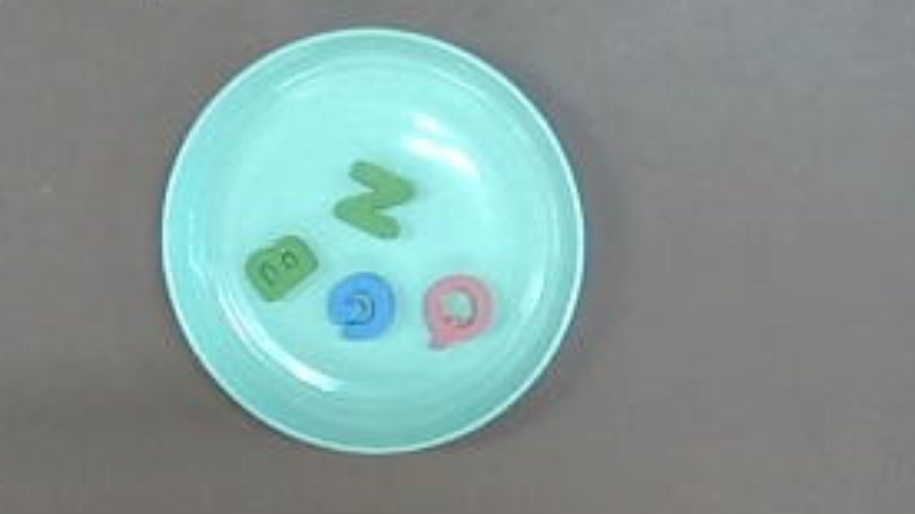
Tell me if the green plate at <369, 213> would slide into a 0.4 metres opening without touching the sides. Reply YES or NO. YES
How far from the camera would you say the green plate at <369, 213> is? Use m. 0.620 metres
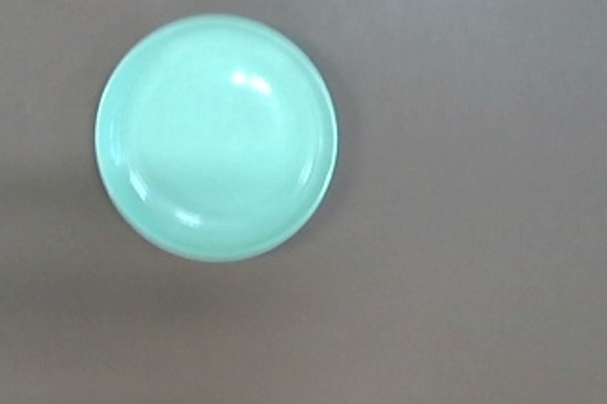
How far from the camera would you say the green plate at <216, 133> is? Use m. 0.610 metres
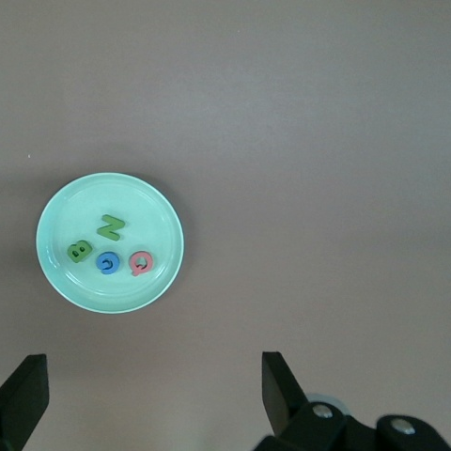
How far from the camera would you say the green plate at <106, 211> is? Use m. 0.503 metres
